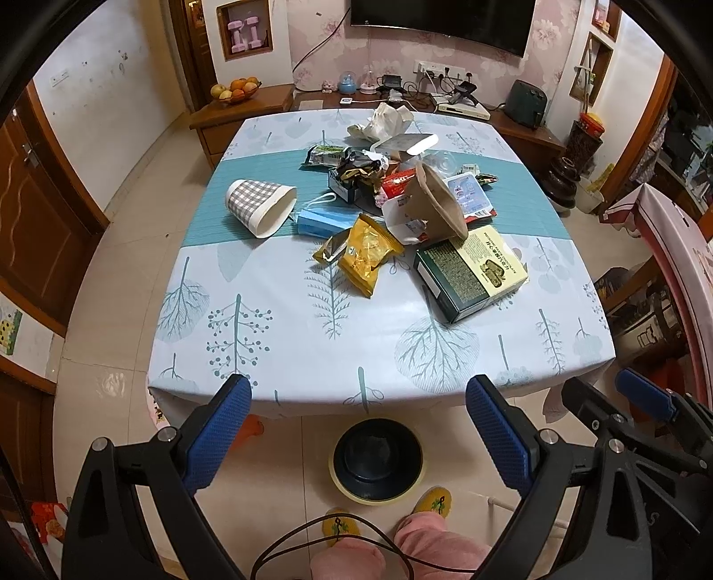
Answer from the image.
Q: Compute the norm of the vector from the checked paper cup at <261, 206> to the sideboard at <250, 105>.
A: Approx. 112.7 cm
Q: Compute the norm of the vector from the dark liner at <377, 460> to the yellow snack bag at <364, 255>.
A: Approx. 71.9 cm
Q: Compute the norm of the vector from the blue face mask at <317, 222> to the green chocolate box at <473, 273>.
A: Approx. 19.5 cm
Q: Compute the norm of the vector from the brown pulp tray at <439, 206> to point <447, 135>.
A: Approx. 38.7 cm
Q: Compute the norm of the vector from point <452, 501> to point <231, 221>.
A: Approx. 99.3 cm
